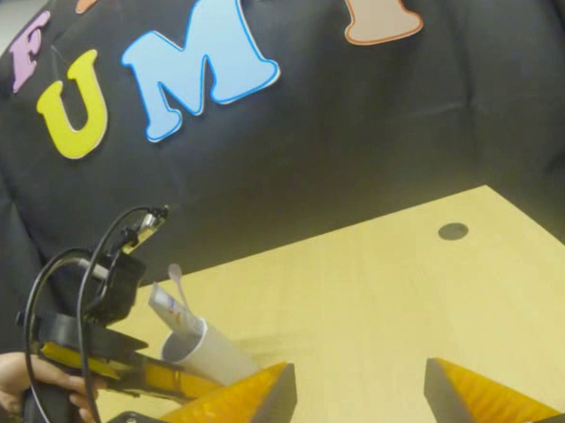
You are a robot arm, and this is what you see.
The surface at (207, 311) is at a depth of 0.563 m.
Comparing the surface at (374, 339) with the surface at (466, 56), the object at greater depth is the surface at (466, 56).
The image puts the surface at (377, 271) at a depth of 0.462 m.
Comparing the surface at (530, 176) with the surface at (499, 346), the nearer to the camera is the surface at (499, 346).
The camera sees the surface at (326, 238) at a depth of 0.640 m.
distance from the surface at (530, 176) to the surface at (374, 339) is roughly 0.497 m
